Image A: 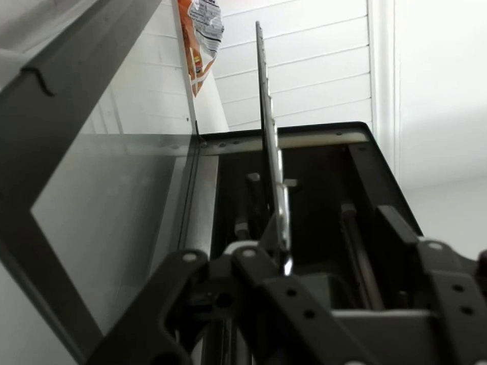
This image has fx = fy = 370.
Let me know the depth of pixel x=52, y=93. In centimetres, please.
about 11.4cm
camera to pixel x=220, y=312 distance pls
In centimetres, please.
about 11.7cm
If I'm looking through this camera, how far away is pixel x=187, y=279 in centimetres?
about 10.8cm
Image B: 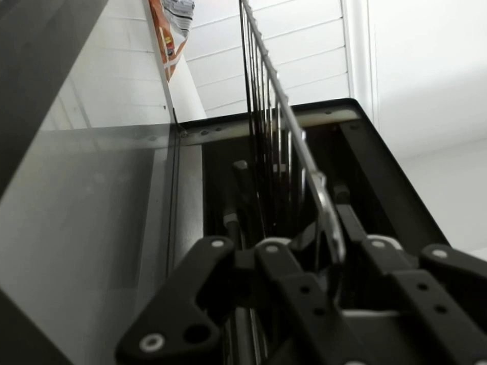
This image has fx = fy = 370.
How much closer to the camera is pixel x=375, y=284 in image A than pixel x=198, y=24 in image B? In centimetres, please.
69.2cm
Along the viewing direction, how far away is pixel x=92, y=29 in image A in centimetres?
about 14.5cm
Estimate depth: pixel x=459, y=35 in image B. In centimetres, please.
about 105.3cm
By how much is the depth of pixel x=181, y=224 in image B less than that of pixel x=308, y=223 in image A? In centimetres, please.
18.7cm
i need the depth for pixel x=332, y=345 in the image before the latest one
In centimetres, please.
about 7.3cm
